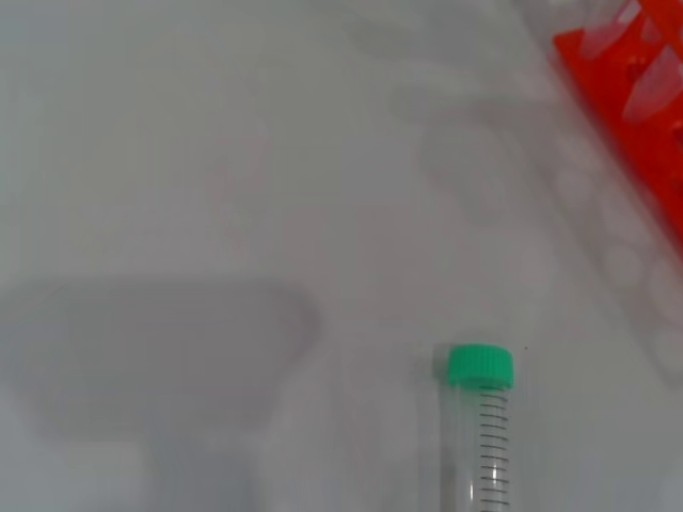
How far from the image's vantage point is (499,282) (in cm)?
23.8

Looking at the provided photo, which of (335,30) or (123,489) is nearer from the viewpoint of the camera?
(123,489)

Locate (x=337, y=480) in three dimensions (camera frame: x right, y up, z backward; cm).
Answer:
(0.1, -6.9, -20.3)

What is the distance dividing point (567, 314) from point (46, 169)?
19.1 cm

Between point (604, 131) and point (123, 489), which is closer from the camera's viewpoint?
point (123, 489)

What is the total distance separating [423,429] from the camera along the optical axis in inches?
8.39

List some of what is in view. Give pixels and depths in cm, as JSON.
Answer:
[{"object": "tube", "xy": [480, 428], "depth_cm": 21.6}]

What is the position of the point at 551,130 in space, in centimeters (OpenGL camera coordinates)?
(8.8, 5.2, -26.6)

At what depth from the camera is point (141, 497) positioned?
19.2 centimetres

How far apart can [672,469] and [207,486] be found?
0.154 metres

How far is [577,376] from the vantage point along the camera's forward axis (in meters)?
0.229

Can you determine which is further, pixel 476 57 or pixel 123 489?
pixel 476 57

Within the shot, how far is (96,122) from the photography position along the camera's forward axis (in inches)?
9.34

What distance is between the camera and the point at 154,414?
202mm

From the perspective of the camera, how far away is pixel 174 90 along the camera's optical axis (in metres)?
0.247

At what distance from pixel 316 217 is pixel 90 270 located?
79 millimetres

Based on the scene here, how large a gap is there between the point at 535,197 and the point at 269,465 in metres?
0.141

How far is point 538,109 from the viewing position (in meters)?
0.269
